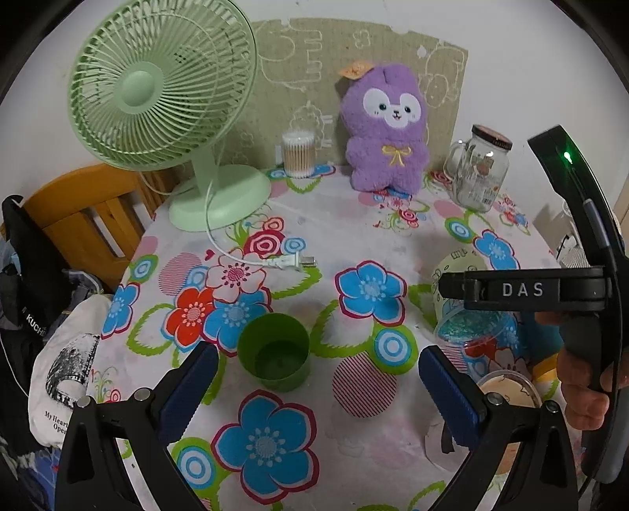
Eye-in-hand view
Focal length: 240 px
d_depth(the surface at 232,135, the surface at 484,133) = 4.6 inches
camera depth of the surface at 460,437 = 2.4 inches
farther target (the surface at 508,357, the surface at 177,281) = The surface at 177,281
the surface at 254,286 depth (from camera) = 9.8 inches
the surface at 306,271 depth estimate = 10.3 inches
